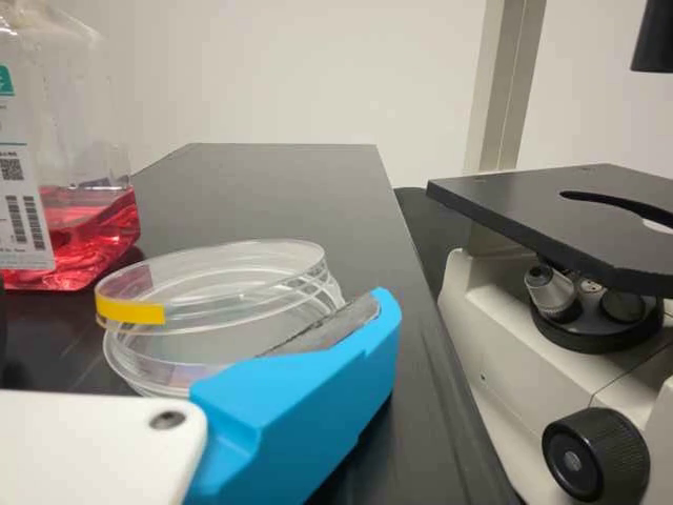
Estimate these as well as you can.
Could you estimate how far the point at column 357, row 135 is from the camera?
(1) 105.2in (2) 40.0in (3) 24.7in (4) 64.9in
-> 2
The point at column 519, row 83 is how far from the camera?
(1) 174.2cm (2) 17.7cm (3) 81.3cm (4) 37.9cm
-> 4
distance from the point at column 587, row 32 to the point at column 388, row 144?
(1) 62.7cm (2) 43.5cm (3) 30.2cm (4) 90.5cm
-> 2
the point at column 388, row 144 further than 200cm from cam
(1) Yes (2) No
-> 2
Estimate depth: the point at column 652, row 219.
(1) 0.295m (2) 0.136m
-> 1
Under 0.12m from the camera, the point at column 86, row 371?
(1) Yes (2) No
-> 2
